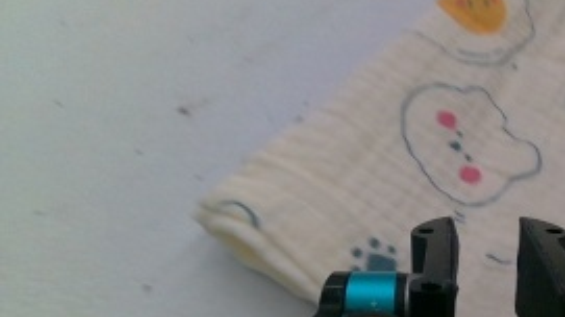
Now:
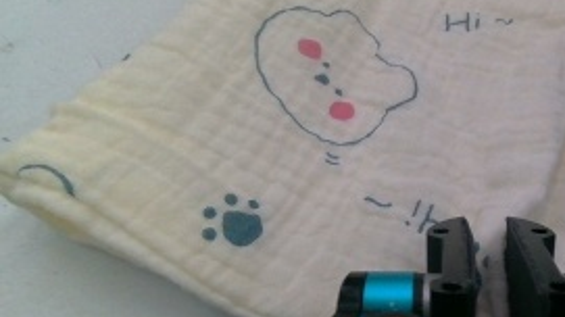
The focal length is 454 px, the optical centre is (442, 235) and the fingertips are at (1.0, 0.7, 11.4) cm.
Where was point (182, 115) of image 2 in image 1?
[341, 169]
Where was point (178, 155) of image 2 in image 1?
[336, 202]
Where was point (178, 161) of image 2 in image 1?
[336, 207]
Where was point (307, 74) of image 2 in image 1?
[443, 141]
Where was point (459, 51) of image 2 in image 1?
out of view
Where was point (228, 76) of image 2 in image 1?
[379, 139]
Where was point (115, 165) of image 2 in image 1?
[289, 206]
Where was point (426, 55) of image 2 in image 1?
[549, 130]
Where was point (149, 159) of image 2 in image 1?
[314, 203]
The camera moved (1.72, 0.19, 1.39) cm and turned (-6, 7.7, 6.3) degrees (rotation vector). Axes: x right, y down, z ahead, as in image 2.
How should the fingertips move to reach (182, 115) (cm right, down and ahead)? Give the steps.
Match in image 1: (341, 169)
Lens distortion: small
With the camera's turn undone = (341, 169) rotated by (6, -7.7, -6.3) degrees = (262, 132)
Disparity in x = 262 - 182 = 80 px
Pixels from centre = 262 - 442 = -180 px
Depth = (focal length × move right - pixels from centre × move ahead) / disparity = (454 × 1.72 - (-180) × 1.39) / 80 = (780.88 - (-250.2)) / 80 = 1031.08 / 80 = 12.9 cm
Right of the camera = (x - centre x) × depth / focal length = (182 - 442) × 12.9 / 454 = -7.4 cm
Down from the camera = (y - centre y) × depth / focal length = (115 - 235) × 12.9 / 454 = -3.4 cm
Offset = (right, down, depth) - fingertips = (-7.4, -3.4, 12.9) - (1.0, 0.7, 11.4) = (-8.4, -4.1, 1.5) cm
Between the fingers? no
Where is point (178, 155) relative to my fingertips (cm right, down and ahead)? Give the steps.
Match in image 1: (336, 202)
Lens distortion: small
With the camera's turn undone = (336, 202) rotated by (6, -7.7, -6.3) degrees = (262, 167)
Disparity in x = 262 - 178 = 84 px
Pixels from centre = 262 - 442 = -180 px
Depth = (focal length × move right - pixels from centre × move ahead) / disparity = (454 × 1.72 - (-180) × 1.39) / 84 = (780.88 - (-250.2)) / 84 = 1031.08 / 84 = 12.3 cm
Right of the camera = (x - centre x) × depth / focal length = (178 - 442) × 12.3 / 454 = -7.2 cm
Down from the camera = (y - centre y) × depth / focal length = (155 - 235) × 12.3 / 454 = -2.2 cm
Offset = (right, down, depth) - fingertips = (-7.2, -2.2, 12.3) - (1.0, 0.7, 11.4) = (-8.2, -2.9, 0.9) cm
Between the fingers? no
